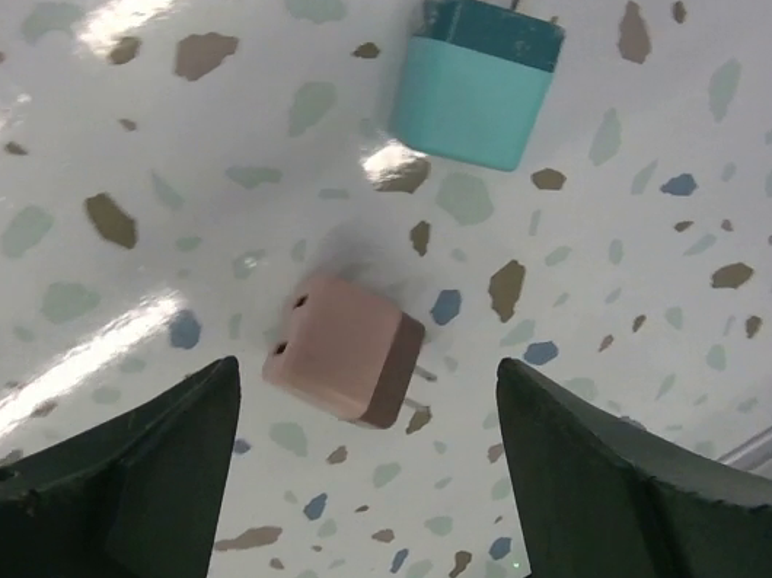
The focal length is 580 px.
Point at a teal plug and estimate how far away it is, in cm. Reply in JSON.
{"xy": [479, 66], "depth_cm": 16.6}
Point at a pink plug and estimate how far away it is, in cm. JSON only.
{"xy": [347, 354], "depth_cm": 19.3}
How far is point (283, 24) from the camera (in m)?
0.17
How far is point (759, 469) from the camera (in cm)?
31.0
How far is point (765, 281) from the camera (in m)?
0.26
